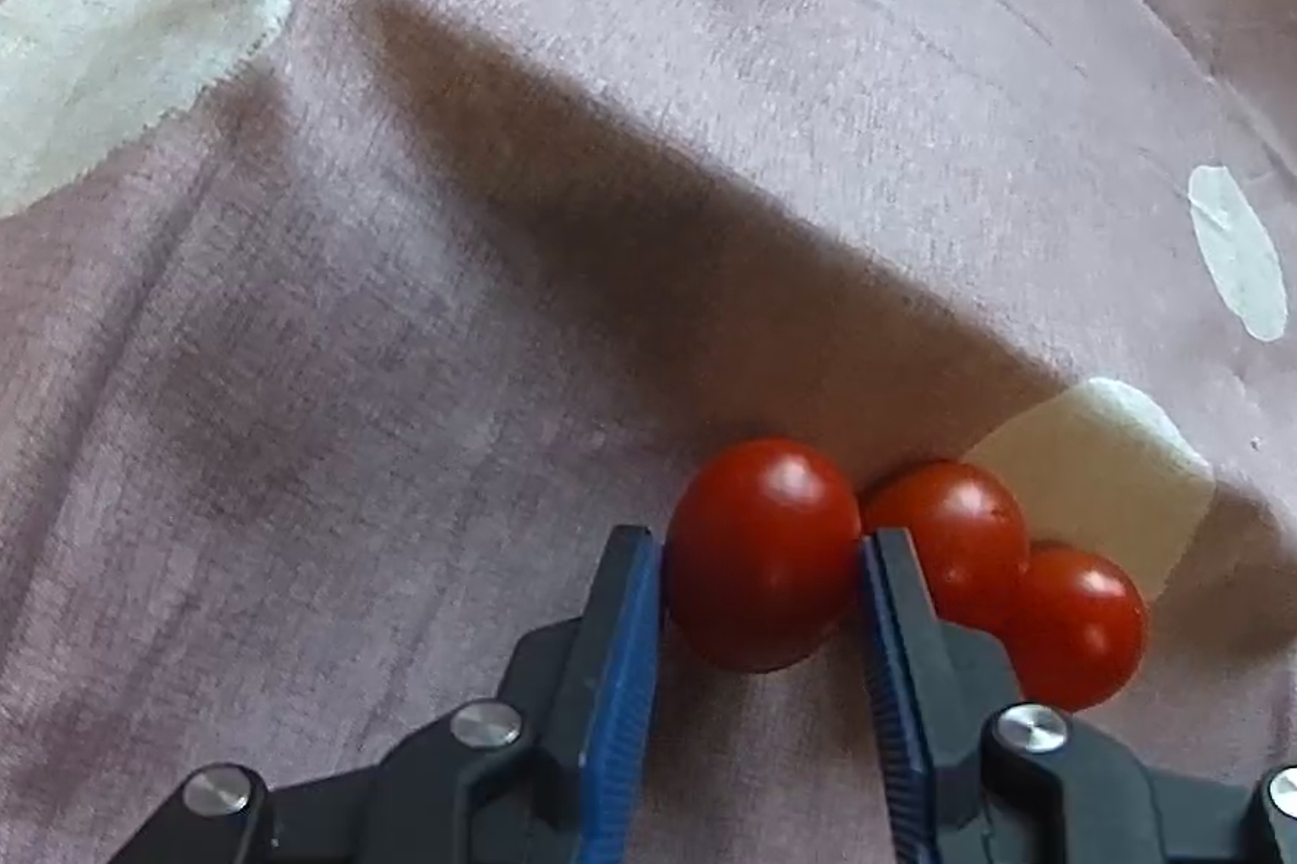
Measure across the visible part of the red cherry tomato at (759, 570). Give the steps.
Real span ≈ 3.2 cm
Edges: (749, 672), (773, 439)
Span in pixels = √((773 - 749)² + (672 - 439)²) = 234 px
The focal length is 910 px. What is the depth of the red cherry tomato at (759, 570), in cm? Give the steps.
Depth = focal length · real span / span in pixels = 910 · 3.2 / 234 = 12.4 cm
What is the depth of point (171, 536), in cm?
7.9
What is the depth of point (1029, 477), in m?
0.15
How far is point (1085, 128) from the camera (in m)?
0.23
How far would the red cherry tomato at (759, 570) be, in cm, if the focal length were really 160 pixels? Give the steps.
Depth = focal length · real span / span in pixels = 160 · 3.2 / 234 = 2.2 cm
